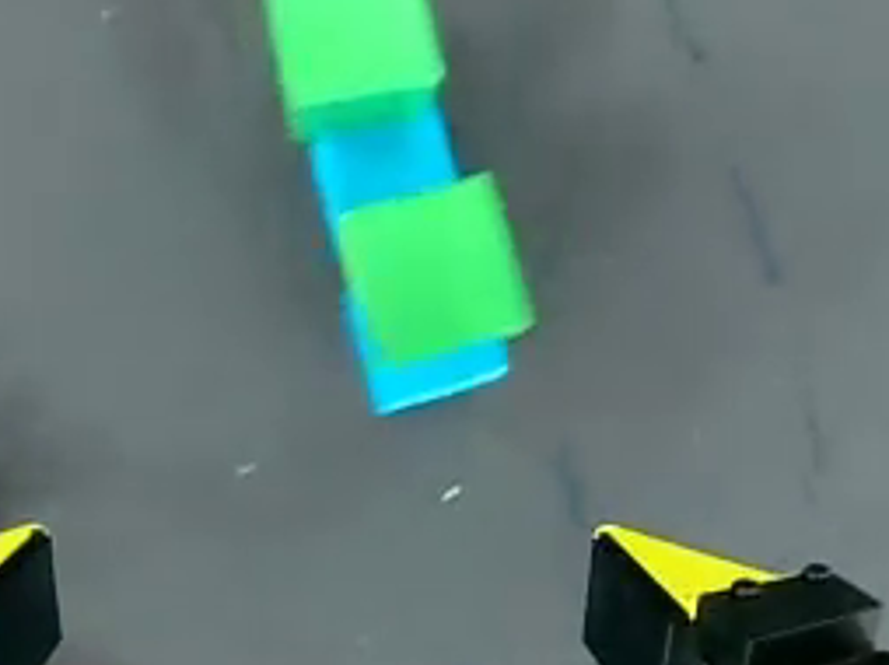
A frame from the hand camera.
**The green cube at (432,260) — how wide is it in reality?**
About 0.030 m

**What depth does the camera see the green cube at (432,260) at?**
About 0.133 m

